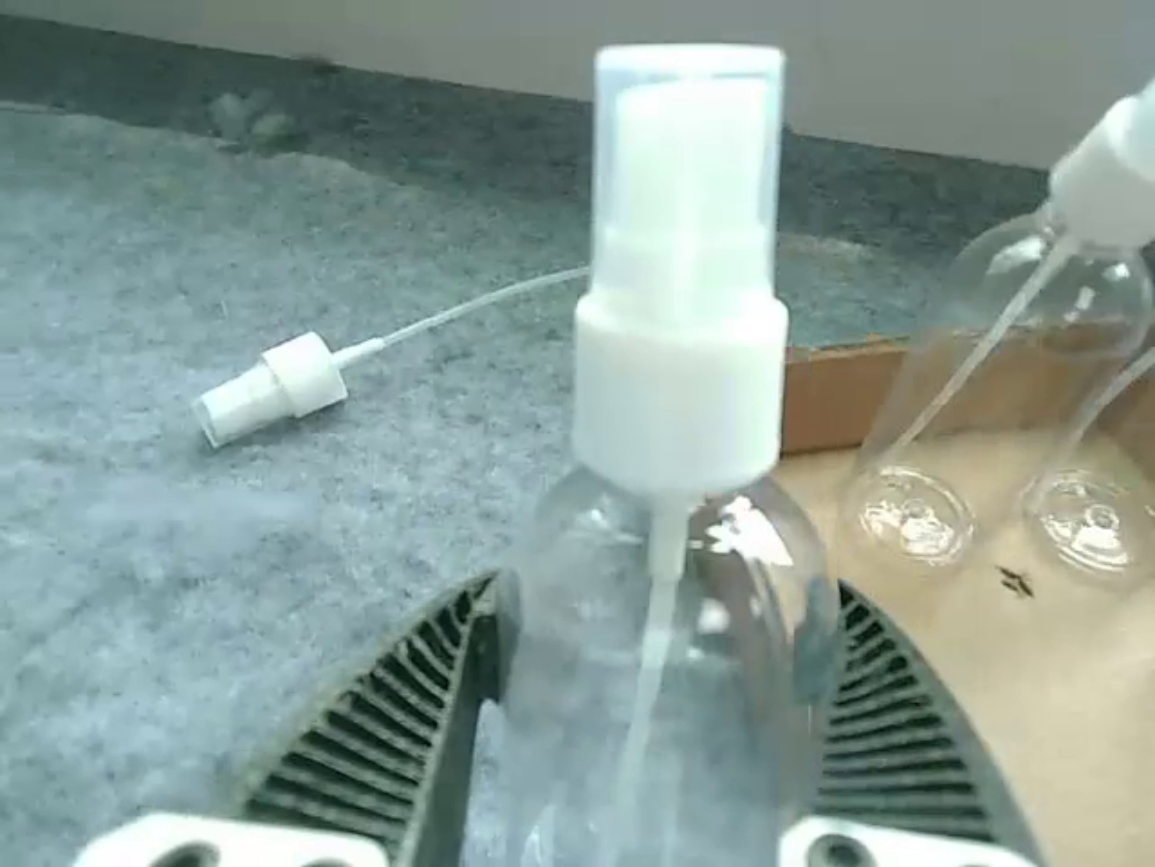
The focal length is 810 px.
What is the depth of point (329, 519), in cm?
23.1
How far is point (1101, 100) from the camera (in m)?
0.366
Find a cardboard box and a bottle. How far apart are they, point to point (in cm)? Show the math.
Cardboard box: pixel (1049, 669), depth ≈ 20.8 cm
Bottle: pixel (1044, 311), depth ≈ 17.1 cm
Gap in the image plane ≈ 8.8 cm
Depth gap = 20.8 − 17.1 = 3.7 cm
Distance = √(gap in the image plane² + depth gap²) = √(8.8² + 3.7²) = 9.5 cm
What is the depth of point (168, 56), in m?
0.437
